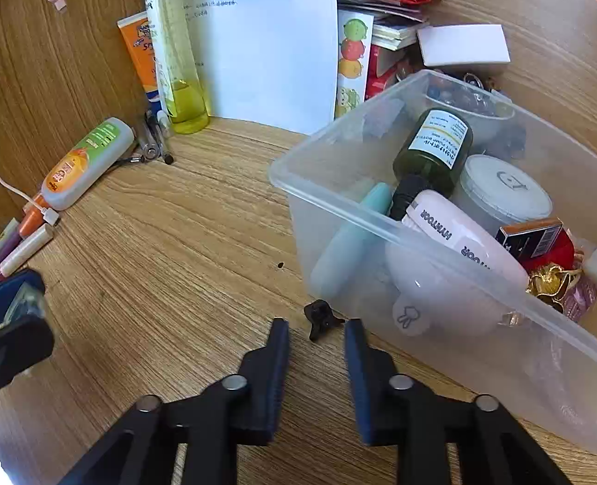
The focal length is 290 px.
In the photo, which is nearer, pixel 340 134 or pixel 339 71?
pixel 340 134

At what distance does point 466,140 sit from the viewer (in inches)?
5.88

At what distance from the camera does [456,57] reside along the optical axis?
160mm

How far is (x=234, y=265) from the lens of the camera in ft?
0.51

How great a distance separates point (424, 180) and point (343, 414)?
12.6cm

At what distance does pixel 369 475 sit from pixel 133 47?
0.40 metres

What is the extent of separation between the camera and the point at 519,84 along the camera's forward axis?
18.6 centimetres

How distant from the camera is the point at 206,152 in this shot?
0.23 meters

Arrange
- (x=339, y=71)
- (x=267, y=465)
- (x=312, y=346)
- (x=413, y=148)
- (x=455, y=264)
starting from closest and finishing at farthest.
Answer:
(x=455, y=264) < (x=267, y=465) < (x=312, y=346) < (x=413, y=148) < (x=339, y=71)

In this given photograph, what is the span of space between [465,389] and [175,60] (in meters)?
0.31

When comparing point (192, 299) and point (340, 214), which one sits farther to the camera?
point (192, 299)

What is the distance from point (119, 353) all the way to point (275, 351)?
96 millimetres

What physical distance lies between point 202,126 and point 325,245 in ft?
0.74

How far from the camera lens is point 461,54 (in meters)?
0.16

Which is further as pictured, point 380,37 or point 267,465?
point 380,37

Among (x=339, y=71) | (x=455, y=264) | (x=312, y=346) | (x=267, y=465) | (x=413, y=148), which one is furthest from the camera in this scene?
(x=339, y=71)

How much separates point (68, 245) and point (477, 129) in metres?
0.32

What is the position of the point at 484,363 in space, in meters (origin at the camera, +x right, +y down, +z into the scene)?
(0.068, 0.044, 0.082)

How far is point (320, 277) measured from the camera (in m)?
0.12

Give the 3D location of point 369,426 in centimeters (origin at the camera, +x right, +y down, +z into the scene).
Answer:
(1.8, 4.8, 6.1)

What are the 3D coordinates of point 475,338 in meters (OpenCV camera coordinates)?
(0.057, 0.031, 0.076)

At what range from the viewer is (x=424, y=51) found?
0.17 metres

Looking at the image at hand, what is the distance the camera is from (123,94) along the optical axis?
0.25 metres
